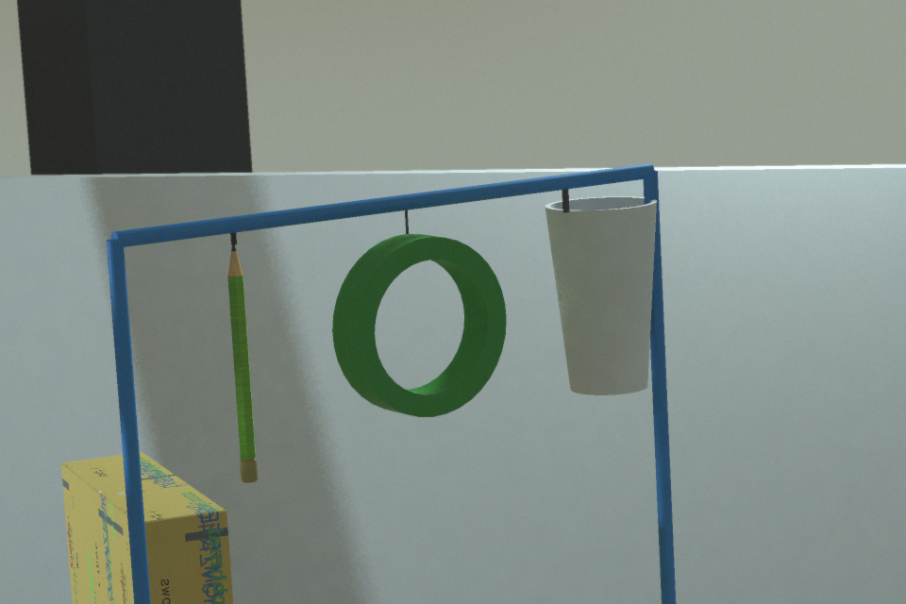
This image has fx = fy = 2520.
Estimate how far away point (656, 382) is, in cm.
152.3
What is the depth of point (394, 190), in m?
2.037
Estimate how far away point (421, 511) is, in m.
2.076
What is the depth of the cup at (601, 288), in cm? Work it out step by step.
Actual size ≈ 12.4 cm
Opposite edges: (601, 197), (601, 394)
Size in the image = 394 - 197 = 197 px
Distance = focal length · actual size / size in the image = 2520 · 12.4 / 197 = 158.6 cm
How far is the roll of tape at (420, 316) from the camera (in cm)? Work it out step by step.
Actual size ≈ 10.0 cm
Opposite edges: (401, 412), (437, 235)
Size in the image = √((437 - 401)² + (412 - 235)²) = 181 px
Distance = focal length · actual size / size in the image = 2520 · 10.0 / 181 = 139.2 cm
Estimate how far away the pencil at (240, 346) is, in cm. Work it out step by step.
Actual size ≈ 13.0 cm
Opposite edges: (234, 245), (249, 483)
Size in the image = √((249 - 234)² + (483 - 245)²) = 238 px
Distance = focal length · actual size / size in the image = 2520 · 13.0 / 238 = 137.6 cm
